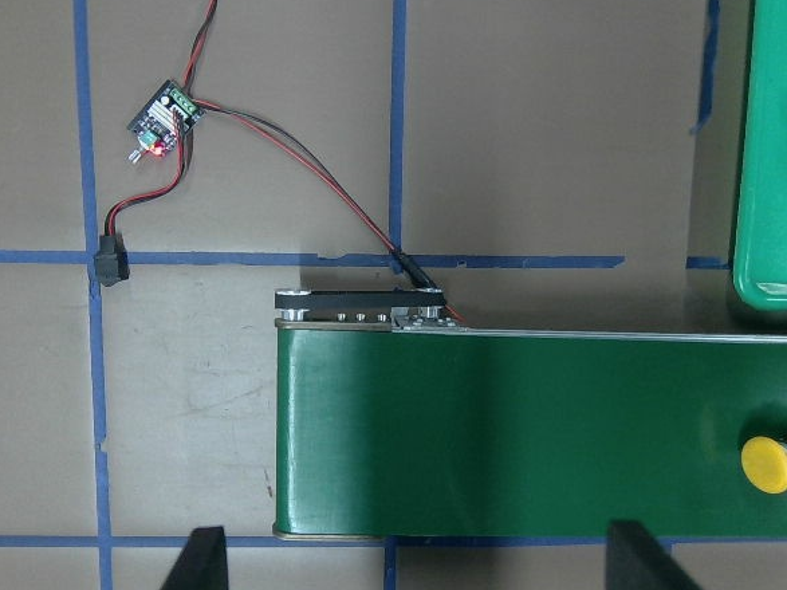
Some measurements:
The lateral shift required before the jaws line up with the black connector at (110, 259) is 8 in to the left.
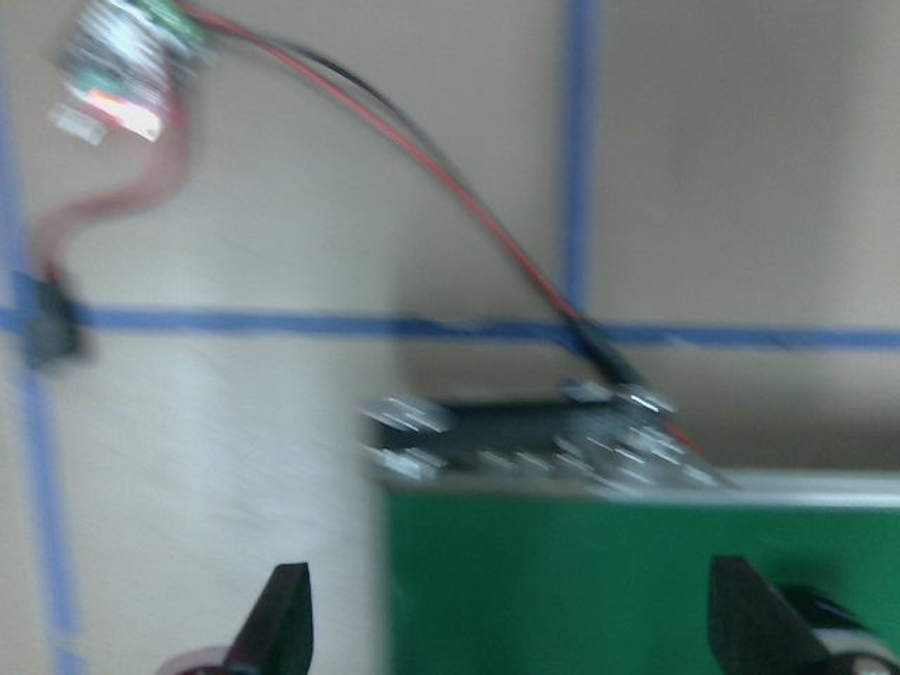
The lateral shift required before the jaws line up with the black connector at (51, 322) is 7 in to the left.
